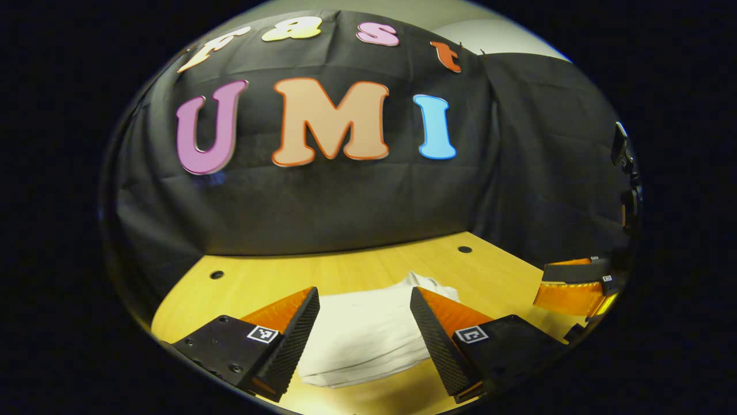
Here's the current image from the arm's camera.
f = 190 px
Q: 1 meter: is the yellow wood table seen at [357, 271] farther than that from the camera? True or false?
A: False.
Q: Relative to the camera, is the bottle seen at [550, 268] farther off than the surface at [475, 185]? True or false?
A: Bottle not found.
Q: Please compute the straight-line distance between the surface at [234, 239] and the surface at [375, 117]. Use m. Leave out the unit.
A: 0.620
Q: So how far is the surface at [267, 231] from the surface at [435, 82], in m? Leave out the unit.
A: 0.871
